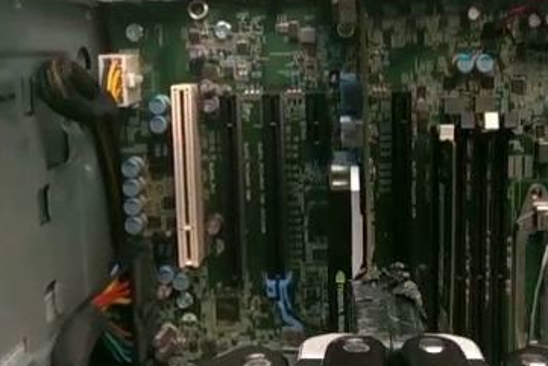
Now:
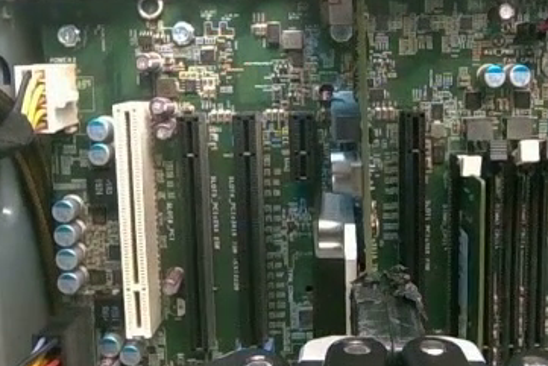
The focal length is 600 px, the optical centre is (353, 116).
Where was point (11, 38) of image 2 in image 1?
[90, 34]
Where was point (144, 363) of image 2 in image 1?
[190, 290]
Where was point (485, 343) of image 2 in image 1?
[458, 275]
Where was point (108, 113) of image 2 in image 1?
[165, 92]
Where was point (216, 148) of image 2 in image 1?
[248, 120]
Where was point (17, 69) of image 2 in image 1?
[100, 57]
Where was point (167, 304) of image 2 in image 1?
[209, 243]
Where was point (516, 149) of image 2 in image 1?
[482, 120]
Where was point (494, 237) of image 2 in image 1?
[465, 190]
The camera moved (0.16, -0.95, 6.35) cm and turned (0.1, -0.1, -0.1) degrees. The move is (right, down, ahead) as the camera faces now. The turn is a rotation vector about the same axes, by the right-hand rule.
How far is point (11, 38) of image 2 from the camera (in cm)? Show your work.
Same point in image 1: (90, 34)
Lens distortion: small
Corrected for the turn = (90, 34) rotated by (-0.1, 0.1, 0.1) degrees = (91, 35)
Parallax in x = 91 - 11 = 80 px
Pixels from centre = 91 - 353 = -262 px
Depth = (focal length × move right - pixels from centre × move ahead) / parallax = (600 × 0.16 - (-262) × 6.35) / 80 = (96 - (-1663.7)) / 80 = 1759.7 / 80 = 22.0 cm
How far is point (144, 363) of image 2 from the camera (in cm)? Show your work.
Same point in image 1: (190, 290)
Lens distortion: small
Corrected for the turn = (190, 290) rotated by (-0.1, 0.1, 0.1) degrees = (191, 291)
Parallax in y = 291 - 363 = -72 px
Pixels from centre = 291 - 116 = 175 px
Depth = (focal length × move down - pixels from centre × move ahead) / parallax = (600 × (-0.95) - 175 × 6.35) / (-72) = (-570 - 1111.25) / (-72) = -1681.25 / (-72) = 23.4 cm
